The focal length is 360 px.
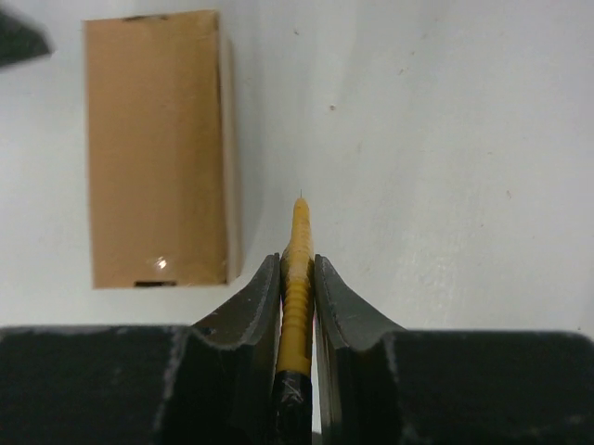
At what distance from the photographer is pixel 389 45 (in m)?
0.269

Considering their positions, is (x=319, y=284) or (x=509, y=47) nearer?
(x=319, y=284)

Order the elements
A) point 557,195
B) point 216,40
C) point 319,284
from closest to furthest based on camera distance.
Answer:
1. point 319,284
2. point 216,40
3. point 557,195

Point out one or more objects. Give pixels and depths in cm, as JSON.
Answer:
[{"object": "slim yellow-and-black utility knife", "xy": [299, 278], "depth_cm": 12.6}]

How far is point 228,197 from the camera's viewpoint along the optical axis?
246mm

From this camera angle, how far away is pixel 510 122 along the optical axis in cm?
26.0

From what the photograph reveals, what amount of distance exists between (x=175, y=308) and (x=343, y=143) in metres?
0.186

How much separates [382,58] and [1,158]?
1.068 ft

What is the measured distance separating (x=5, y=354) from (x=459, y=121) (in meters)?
0.286

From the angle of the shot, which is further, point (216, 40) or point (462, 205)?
point (462, 205)

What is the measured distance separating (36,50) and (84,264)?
17.3cm

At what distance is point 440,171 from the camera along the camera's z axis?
0.267m

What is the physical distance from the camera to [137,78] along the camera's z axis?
23.6 cm

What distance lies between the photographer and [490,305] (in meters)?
0.265

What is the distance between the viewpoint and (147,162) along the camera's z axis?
236 millimetres

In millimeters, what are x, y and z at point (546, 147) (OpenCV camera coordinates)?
(176, -55, 258)

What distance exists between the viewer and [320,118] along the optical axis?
276 mm

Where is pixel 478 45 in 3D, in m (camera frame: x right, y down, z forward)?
(0.129, -0.131, 0.262)
